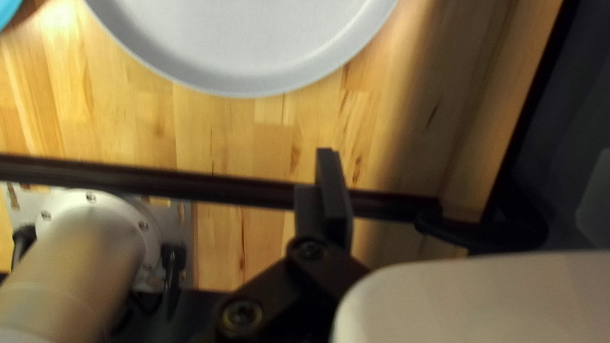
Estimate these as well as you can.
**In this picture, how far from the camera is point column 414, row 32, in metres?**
Around 0.346 m.

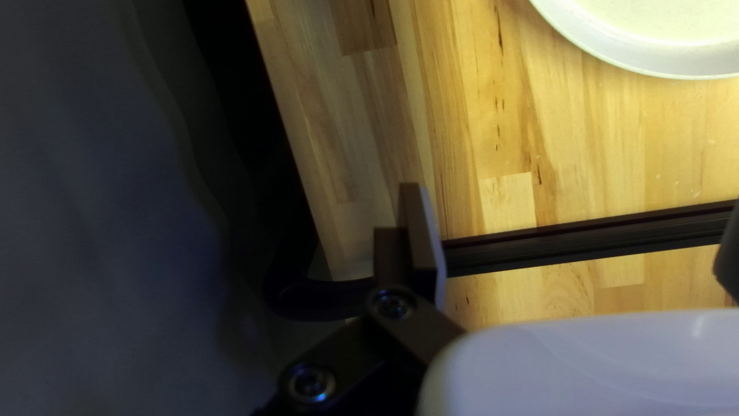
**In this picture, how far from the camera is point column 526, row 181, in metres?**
Around 0.361 m.

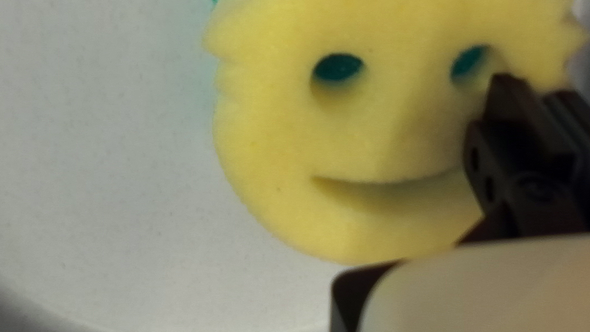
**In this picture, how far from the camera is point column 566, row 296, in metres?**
Around 0.072 m.

